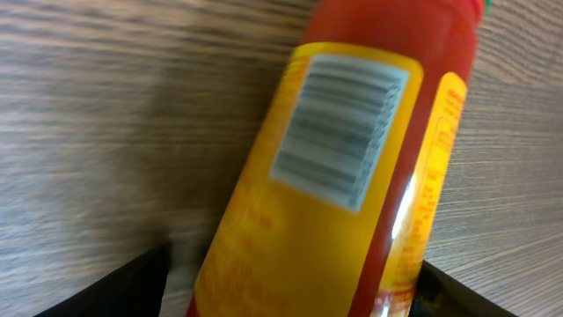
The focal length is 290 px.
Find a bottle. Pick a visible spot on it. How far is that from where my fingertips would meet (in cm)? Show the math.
Where the fingertips would meet: pixel (278, 262), depth ≈ 9.5 cm
Bottle: pixel (315, 254), depth ≈ 6.4 cm
Forward = object depth - fingertip depth = 6.4 - 9.5 = -3.1 cm
Right of the fingertips ≈ 0.8 cm
Down from the fingertips ≈ -1.3 cm
Straight-line distance = √(forward² + right² + down²) = √((-3.1)² + 0.8² + (-1.3)²) = 3.5 cm
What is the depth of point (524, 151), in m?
0.178
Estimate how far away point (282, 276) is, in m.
0.065
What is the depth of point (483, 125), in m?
0.151
